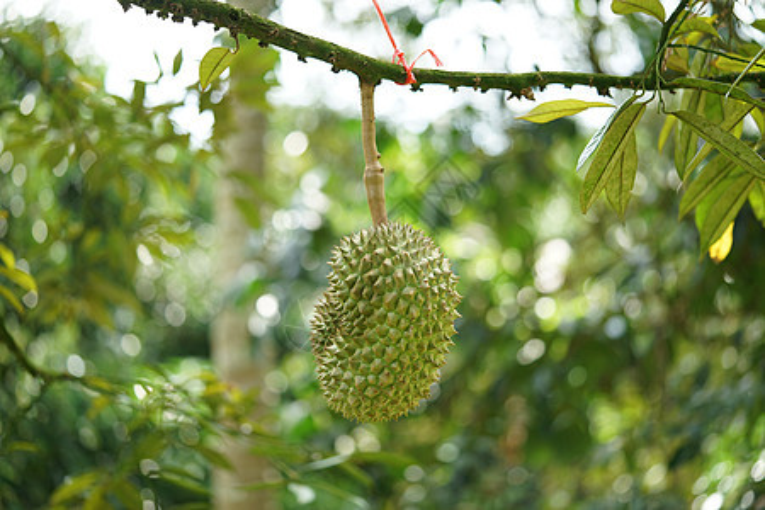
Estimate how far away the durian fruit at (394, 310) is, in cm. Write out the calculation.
Edge pixels: (387, 222), (387, 421)
Actual size ≈ 18.4 cm
Apparent size = 421 - 222 = 199 px
Focal length ≈ 1780 px
Distance from the camera = focal length · actual size / apparent size = 1780 · 18.4 / 199 = 164.6 cm
